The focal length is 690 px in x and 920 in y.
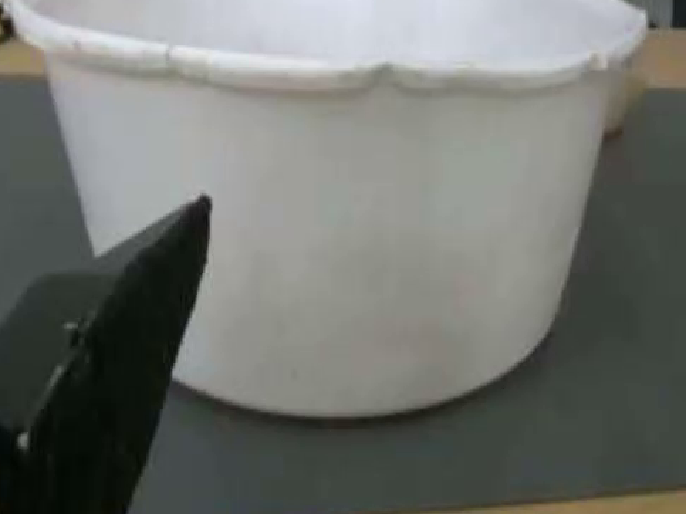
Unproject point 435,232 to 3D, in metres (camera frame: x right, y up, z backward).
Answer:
(0.027, 0.006, -0.199)

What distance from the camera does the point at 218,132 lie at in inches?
7.36

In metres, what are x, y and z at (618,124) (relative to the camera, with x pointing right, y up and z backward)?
(0.193, 0.070, -0.463)

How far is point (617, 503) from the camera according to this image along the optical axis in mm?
203

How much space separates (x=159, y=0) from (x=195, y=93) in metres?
0.17

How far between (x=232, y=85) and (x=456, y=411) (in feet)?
0.37

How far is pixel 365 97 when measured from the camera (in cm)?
17.6

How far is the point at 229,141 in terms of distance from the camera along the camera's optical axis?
18.7 centimetres

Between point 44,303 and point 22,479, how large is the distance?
0.02 metres

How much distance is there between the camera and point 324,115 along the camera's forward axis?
0.586 ft

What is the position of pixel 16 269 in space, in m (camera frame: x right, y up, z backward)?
(-0.136, -0.003, -0.307)

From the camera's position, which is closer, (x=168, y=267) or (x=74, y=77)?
(x=168, y=267)

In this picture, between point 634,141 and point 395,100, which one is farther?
point 634,141

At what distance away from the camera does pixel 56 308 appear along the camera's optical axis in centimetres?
9.7

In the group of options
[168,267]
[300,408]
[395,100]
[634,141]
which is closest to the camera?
[168,267]

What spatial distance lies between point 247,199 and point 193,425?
6.9 cm

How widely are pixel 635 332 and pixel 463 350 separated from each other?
0.298ft

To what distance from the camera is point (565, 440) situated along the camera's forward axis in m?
0.22

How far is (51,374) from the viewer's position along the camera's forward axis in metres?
0.09

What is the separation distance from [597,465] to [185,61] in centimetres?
15.2

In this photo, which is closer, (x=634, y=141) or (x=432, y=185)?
(x=432, y=185)

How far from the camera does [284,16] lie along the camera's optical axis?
1.209 feet

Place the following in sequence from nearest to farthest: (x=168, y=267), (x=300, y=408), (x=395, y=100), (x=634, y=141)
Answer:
1. (x=168, y=267)
2. (x=395, y=100)
3. (x=300, y=408)
4. (x=634, y=141)
